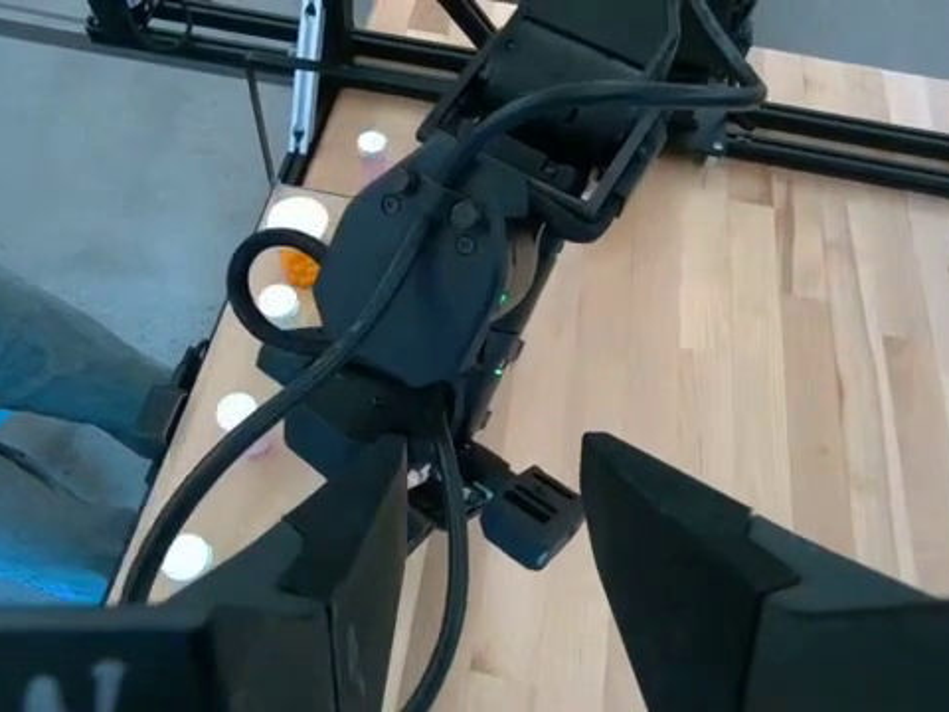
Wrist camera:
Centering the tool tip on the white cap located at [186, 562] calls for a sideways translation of 16.0 cm left.
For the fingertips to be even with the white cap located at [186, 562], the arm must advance 20.8 cm.
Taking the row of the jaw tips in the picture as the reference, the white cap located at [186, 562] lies below it.
